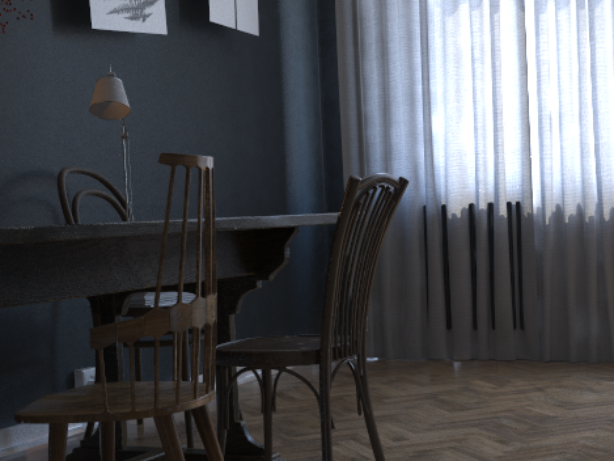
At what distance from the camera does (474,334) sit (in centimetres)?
545

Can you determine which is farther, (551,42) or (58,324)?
(551,42)

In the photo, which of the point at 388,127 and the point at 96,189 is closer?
the point at 96,189

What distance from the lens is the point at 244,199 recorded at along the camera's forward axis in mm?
5225

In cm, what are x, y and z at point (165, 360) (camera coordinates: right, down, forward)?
(-55, 52, 463)

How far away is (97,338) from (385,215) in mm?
984

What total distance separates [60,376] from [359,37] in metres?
2.40

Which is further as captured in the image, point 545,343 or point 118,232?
point 545,343

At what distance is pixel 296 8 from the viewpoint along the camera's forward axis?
5.74 m

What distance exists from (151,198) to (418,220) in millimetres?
1480

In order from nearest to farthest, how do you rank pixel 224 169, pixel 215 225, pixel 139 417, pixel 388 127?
pixel 139 417
pixel 215 225
pixel 224 169
pixel 388 127

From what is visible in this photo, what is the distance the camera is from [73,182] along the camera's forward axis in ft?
13.7

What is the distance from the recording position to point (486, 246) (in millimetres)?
5387

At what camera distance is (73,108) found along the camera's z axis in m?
4.19

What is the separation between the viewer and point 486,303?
17.7 ft

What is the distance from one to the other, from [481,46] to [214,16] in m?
1.30

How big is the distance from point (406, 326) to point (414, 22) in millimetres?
1451

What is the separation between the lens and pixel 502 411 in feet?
13.2

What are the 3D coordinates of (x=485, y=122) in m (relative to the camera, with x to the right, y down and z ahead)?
(0.83, -0.51, 5.39)

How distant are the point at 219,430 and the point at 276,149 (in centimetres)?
276

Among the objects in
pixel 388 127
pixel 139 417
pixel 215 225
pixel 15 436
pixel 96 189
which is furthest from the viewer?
pixel 388 127

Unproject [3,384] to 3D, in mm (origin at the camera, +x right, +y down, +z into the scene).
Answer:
(-972, 496, 3820)

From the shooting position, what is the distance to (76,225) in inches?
86.0
